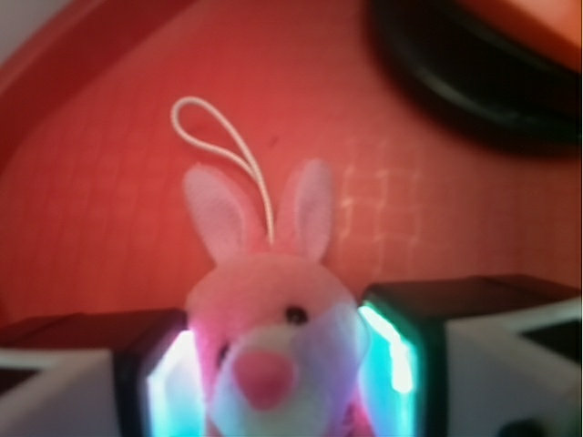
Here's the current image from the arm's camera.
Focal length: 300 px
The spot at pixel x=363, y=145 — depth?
Roughly 7.5 centimeters.
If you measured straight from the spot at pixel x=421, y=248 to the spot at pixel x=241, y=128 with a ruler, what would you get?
Roughly 5.5 centimeters.
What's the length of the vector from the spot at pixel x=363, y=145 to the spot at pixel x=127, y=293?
Roughly 7.2 centimeters.
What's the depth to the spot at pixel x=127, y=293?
Roughly 7.8 centimeters.
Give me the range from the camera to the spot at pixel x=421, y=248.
Roughly 6.9 centimeters.
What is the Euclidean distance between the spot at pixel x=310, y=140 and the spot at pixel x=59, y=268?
Roughly 7.9 centimeters.
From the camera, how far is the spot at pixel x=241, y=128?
Roughly 8.1 centimeters.
